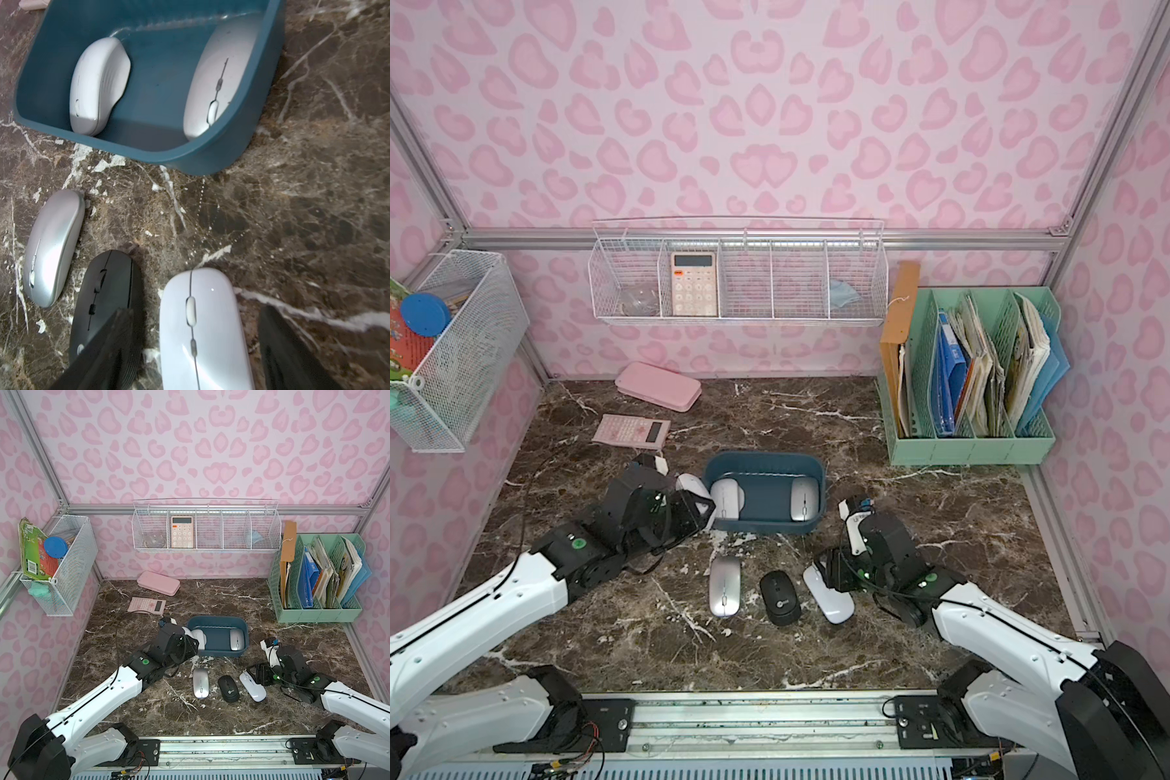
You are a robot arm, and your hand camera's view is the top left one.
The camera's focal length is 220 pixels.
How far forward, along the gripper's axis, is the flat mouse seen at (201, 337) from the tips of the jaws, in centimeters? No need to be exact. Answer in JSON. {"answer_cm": 2}
